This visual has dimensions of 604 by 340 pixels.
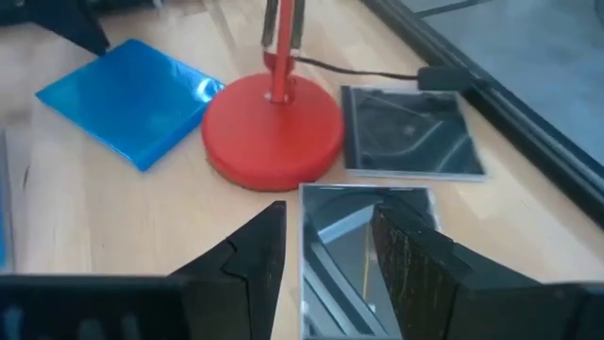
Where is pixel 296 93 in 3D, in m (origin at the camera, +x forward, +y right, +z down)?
(0.330, -0.006, -0.083)

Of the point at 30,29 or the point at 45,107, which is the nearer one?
the point at 45,107

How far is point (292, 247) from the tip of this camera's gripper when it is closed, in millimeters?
163

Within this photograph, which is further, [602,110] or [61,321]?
[602,110]

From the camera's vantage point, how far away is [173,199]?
0.28 metres

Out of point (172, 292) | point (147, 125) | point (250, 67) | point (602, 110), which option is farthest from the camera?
point (602, 110)

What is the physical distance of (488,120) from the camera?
359 millimetres

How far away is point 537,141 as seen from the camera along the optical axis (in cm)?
32.3

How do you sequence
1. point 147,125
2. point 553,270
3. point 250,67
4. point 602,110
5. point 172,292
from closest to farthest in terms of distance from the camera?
point 172,292, point 553,270, point 147,125, point 250,67, point 602,110

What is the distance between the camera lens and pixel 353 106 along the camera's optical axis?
0.36 meters

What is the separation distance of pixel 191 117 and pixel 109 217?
12.6 cm

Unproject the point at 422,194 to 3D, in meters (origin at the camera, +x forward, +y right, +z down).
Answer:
(0.300, 0.118, 0.023)

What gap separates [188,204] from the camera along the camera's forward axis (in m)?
0.28

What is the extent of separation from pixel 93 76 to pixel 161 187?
184 mm

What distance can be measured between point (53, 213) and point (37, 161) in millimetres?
71

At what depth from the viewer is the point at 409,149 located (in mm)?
330

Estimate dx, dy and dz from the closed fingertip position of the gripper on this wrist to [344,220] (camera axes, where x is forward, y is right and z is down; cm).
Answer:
(17.0, 2.8, 2.7)

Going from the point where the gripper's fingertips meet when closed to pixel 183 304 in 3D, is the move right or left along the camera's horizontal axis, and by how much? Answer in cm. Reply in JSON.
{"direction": "left", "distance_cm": 2.4}

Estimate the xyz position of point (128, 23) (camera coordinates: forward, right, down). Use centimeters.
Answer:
(44.2, -25.4, -21.5)

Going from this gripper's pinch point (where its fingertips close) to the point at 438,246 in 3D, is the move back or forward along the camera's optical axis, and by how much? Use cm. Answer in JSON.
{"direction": "back", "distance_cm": 3.8}

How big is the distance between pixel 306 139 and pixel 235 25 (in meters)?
0.26

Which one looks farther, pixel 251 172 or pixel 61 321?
pixel 251 172

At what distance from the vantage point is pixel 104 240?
0.857 ft

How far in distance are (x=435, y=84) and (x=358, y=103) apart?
0.09 m

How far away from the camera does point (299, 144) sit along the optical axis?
11.68 inches

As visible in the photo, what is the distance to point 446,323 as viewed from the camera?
0.06m

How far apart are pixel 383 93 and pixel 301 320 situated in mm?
277
